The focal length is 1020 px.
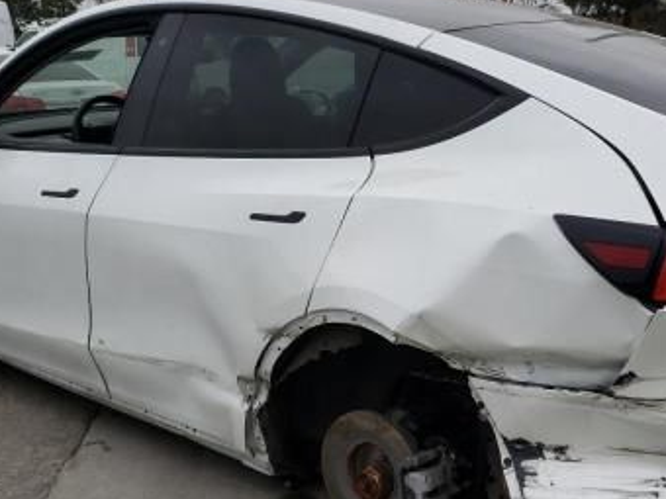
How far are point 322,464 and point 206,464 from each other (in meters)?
0.76

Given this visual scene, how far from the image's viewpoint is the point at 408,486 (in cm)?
268

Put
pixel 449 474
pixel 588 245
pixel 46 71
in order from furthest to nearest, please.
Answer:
pixel 46 71 > pixel 449 474 > pixel 588 245

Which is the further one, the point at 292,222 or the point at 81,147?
the point at 81,147

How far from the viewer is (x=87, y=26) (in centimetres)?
367

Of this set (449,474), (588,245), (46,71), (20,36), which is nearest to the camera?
(588,245)

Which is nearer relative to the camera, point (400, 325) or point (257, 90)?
point (400, 325)

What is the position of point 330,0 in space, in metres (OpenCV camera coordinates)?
(-0.01, -0.75, 3.09)

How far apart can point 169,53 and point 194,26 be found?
13 cm

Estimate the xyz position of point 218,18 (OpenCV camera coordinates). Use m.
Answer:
(-0.37, -0.74, 3.27)

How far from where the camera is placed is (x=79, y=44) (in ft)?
12.3

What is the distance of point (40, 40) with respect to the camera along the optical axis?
12.4ft

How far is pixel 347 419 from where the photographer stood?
284 centimetres

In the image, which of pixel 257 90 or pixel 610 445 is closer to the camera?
pixel 610 445

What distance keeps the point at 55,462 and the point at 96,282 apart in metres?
0.75

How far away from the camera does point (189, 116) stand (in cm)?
325

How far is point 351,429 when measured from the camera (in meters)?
2.83

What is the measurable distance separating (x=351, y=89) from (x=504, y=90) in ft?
1.61

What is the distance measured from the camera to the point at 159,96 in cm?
335

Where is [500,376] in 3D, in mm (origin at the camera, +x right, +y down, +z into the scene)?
(398, 302, 2407)

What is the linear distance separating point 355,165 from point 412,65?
31cm

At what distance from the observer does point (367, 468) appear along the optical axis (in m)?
2.83

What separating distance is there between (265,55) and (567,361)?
4.58ft
